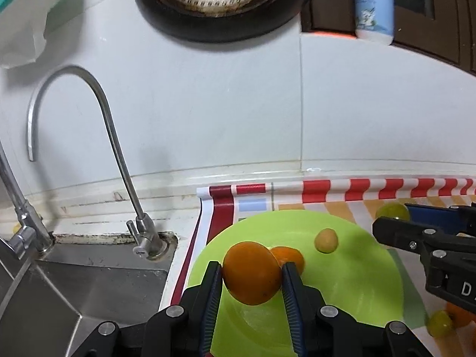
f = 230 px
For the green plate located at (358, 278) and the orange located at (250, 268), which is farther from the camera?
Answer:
My answer is the green plate.
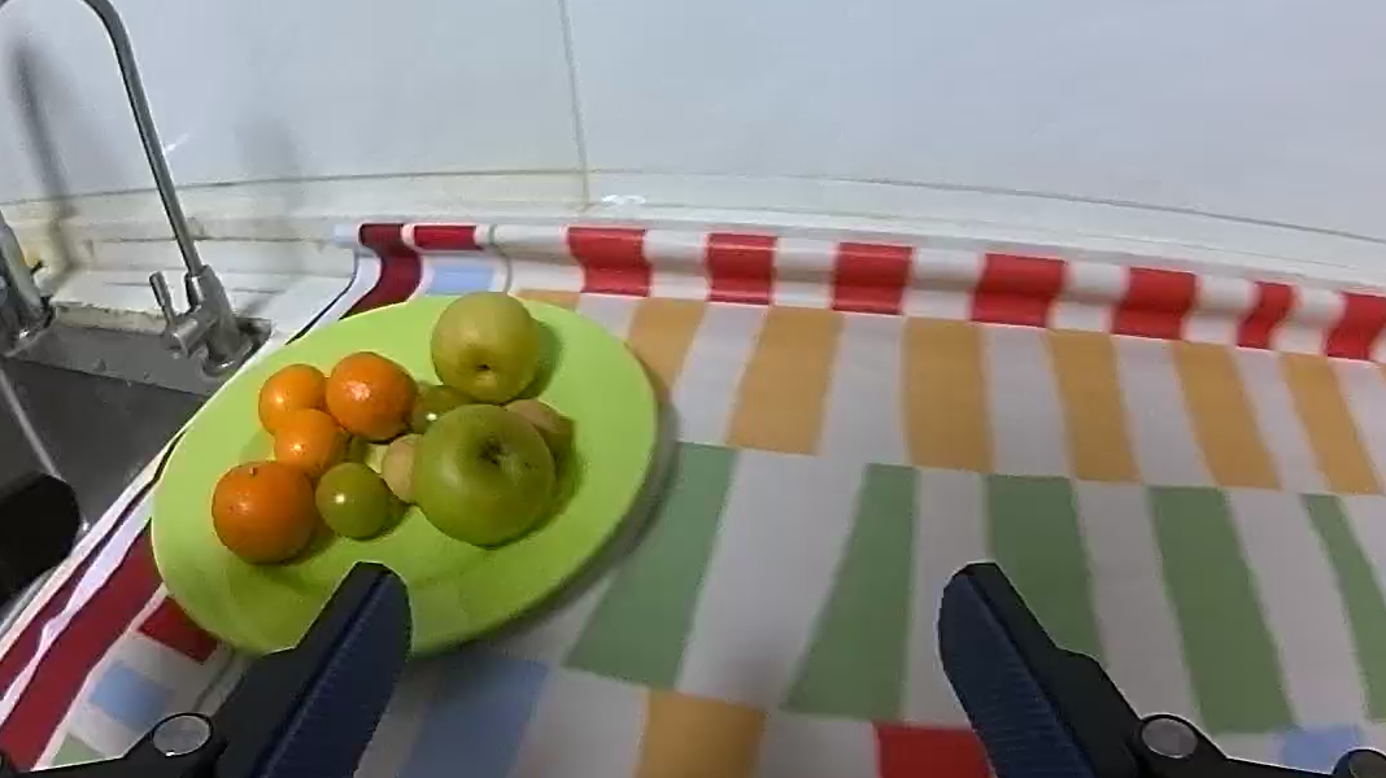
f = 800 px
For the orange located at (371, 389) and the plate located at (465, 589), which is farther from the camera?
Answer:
My answer is the orange.
